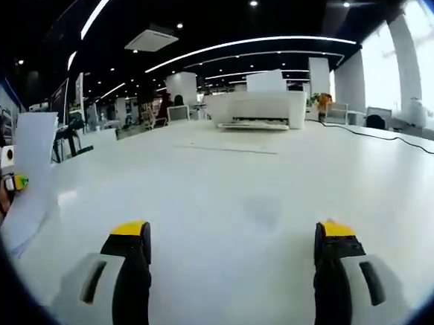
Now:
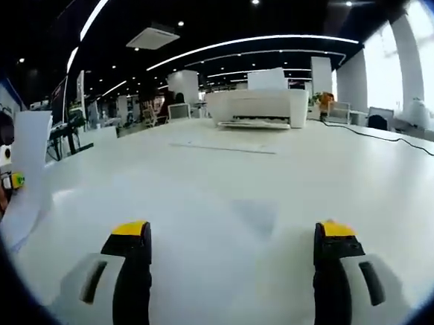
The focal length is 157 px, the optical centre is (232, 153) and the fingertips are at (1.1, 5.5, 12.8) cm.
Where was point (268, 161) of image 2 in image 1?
[268, 161]
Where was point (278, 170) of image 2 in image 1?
[279, 168]
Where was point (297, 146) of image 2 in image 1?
[296, 147]
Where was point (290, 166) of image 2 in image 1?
[291, 164]
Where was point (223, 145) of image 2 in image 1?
[224, 146]
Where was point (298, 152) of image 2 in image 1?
[298, 151]
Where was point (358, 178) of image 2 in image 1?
[356, 174]
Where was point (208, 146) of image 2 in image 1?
[209, 147]
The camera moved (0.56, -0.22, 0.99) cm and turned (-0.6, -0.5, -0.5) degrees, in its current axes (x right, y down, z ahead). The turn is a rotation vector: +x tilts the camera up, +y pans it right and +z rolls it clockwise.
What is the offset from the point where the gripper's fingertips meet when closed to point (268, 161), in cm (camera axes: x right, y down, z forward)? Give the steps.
Match in image 1: (268, 161)
Lens distortion: small
Without the rotation = (268, 161) rotated by (0.6, 0.5, 0.5) degrees = (269, 160)
Disparity in x = 269 - 268 = 1 px, too small to triangulate
Depth by eye: about 27.0 cm
Right of the camera: about 6.4 cm
Down from the camera: about 1.3 cm
Offset = (right, down, depth) - fingertips = (6.4, 1.3, 27.0) - (1.1, 5.5, 12.8) = (5.3, -4.2, 14.2) cm
Between the fingers? no
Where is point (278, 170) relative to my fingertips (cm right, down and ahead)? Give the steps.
Match in image 1: (279, 168)
Lens distortion: small
Without the rotation = (279, 168) rotated by (0.6, 0.5, 0.5) degrees = (280, 167)
Disparity in y = 167 - 170 = -3 px, too small to triangulate
Depth by eye: about 23.0 cm
Right of the camera: about 7.0 cm
Down from the camera: about 2.6 cm
Offset = (right, down, depth) - fingertips = (7.0, 2.6, 23.0) - (1.1, 5.5, 12.8) = (5.9, -2.9, 10.2) cm
Between the fingers? no
